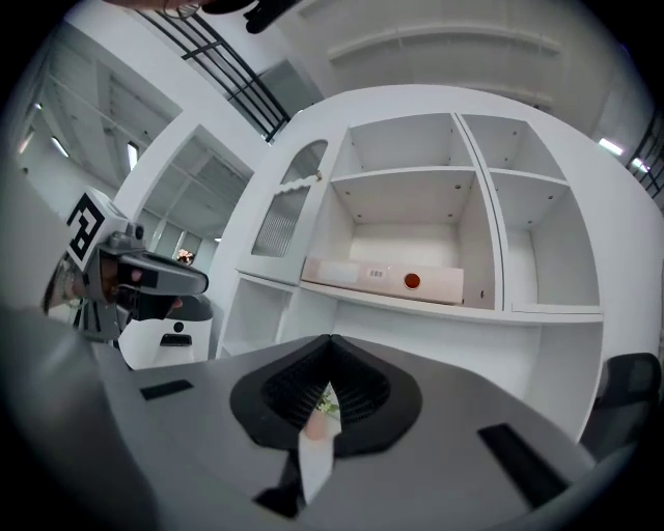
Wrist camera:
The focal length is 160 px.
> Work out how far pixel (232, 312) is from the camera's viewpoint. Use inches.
18.4 inches
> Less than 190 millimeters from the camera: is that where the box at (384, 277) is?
No
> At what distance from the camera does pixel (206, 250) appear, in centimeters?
486.8 centimeters
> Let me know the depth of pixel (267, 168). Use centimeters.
132.4 centimeters
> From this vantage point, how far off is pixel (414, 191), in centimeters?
37.7 centimeters
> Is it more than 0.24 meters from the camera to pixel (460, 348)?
Yes
